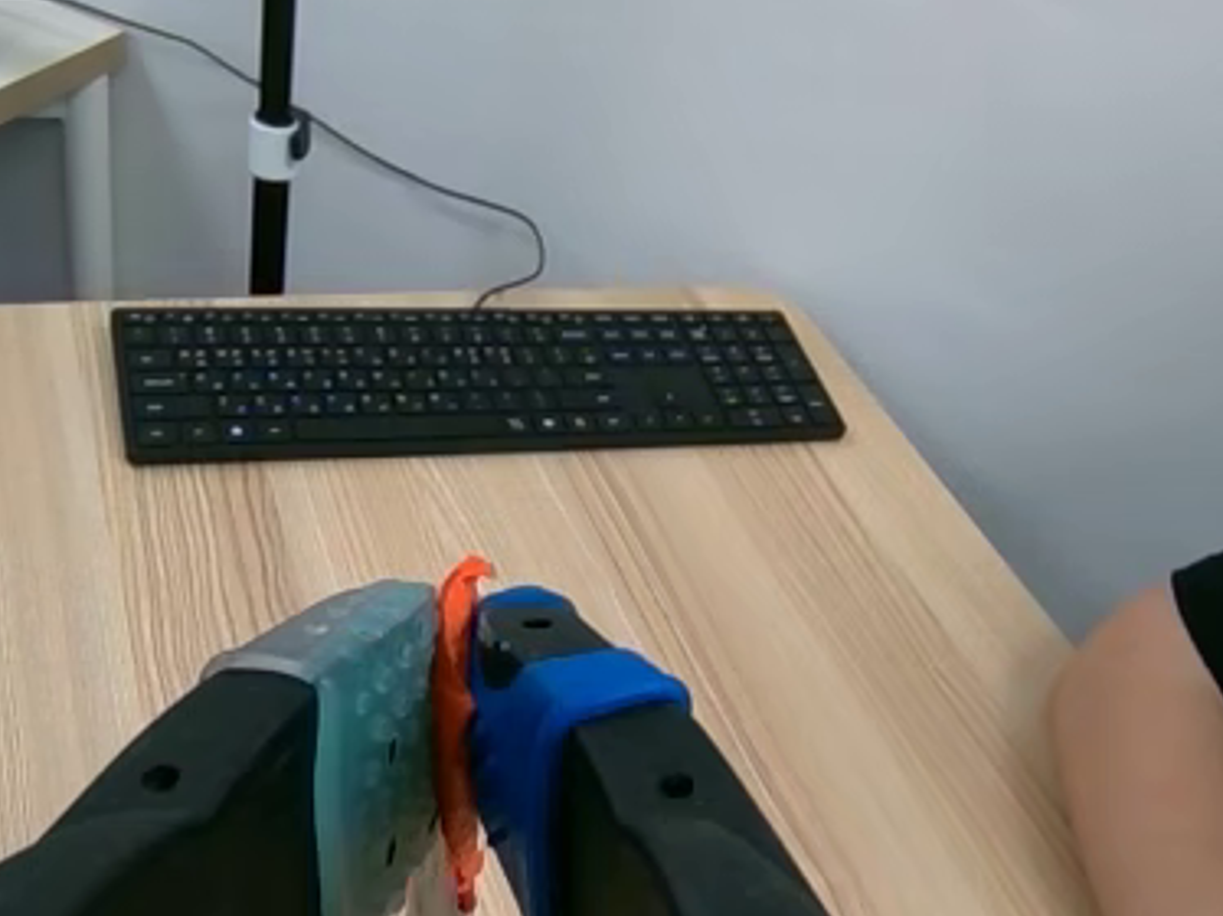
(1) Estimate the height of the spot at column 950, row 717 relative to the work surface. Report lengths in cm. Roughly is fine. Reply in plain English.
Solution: Relative to the work surface, the height of the spot at column 950, row 717 is 0 cm.
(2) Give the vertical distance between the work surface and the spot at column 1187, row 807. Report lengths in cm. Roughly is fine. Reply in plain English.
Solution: The spot at column 1187, row 807 is 5 cm above the work surface.
